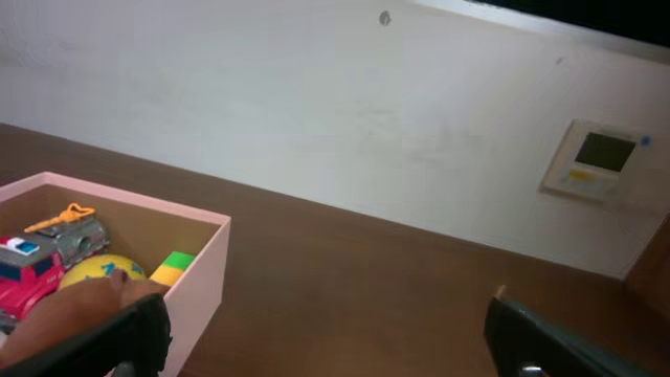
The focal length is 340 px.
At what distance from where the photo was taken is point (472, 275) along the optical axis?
1.742 feet

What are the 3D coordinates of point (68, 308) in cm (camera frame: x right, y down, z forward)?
(-16.6, 7.6, 21.1)

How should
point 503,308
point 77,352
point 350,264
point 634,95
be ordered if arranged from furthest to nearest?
point 634,95, point 350,264, point 503,308, point 77,352

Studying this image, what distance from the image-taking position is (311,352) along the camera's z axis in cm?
32.9

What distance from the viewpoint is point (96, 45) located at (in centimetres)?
58.9

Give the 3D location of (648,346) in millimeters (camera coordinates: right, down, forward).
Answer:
(438, 220, 467)

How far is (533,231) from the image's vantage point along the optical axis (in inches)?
24.51

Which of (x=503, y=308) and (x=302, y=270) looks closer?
(x=503, y=308)

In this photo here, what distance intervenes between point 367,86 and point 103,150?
1.686ft

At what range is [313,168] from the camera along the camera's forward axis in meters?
0.626

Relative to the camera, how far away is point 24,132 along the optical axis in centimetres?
64.0

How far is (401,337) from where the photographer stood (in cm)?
37.5

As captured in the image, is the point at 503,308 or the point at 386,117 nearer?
the point at 503,308

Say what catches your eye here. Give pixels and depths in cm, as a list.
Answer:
- white wall (313, 105): 58.3 cm
- box (204, 278): 28.9 cm
- truck (26, 278): 26.5 cm
- small control panel (595, 158): 55.5 cm

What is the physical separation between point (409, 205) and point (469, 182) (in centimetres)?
11.2

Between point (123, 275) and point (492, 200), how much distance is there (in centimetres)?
57.3

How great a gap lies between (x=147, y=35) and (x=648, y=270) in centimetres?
96.8

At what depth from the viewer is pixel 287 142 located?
61.3 cm
